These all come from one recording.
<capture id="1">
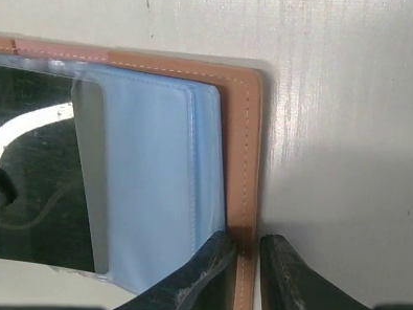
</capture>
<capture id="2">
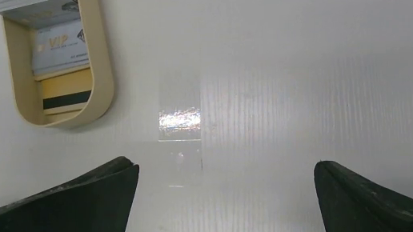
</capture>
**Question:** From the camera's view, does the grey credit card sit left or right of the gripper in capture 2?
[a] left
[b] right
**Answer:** a

